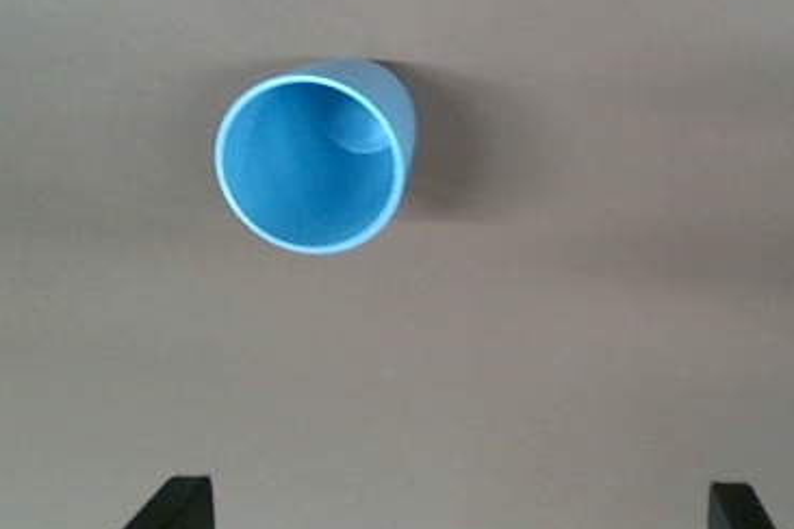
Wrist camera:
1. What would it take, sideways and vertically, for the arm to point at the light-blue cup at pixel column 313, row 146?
9.6 cm left, then 5.3 cm up
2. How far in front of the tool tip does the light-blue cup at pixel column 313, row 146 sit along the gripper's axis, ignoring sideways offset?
28.2 cm
